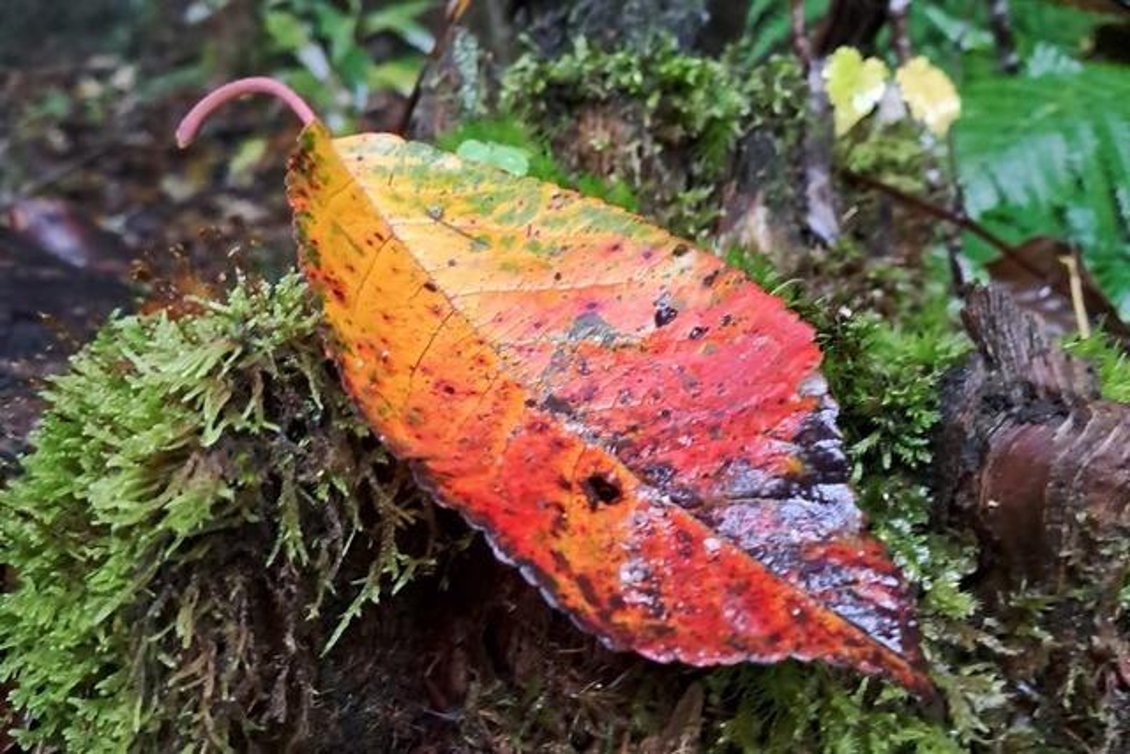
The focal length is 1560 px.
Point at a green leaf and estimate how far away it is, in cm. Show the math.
Pixel: (495, 156)
Edge pixels: (459, 145), (528, 165)
Size in pixels = sqrt((528 - 459)**2 + (165 - 145)**2) = 72 px
Real size ~ 1.0 cm
Depth = focal length * real size / size in pixels = 1560 * 1.0 / 72 = 21.7 cm
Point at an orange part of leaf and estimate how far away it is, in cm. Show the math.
Pixel: (601, 410)
Edge pixels: (299, 150), (929, 686)
Size in pixels = sqrt((929 - 299)**2 + (686 - 150)**2) = 827 px
Real size ~ 9.4 cm
Depth = focal length * real size / size in pixels = 1560 * 9.4 / 827 = 17.7 cm
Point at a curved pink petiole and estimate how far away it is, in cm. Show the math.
Pixel: (237, 92)
Edge pixels: (177, 126), (295, 92)
Size in pixels = sqrt((295 - 177)**2 + (126 - 92)**2) = 123 px
Real size ~ 1.6 cm
Depth = focal length * real size / size in pixels = 1560 * 1.6 / 123 = 20.3 cm
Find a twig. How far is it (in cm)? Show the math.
Pixel: (945, 218)
Edge pixels: (843, 172), (1042, 272)
Size in pixels = sqrt((1042 - 843)**2 + (272 - 172)**2) = 223 px
Real size ~ 3.6 cm
Depth = focal length * real size / size in pixels = 1560 * 3.6 / 223 = 25.2 cm
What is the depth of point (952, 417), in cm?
19.4
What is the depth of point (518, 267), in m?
0.19
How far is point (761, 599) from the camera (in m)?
0.17
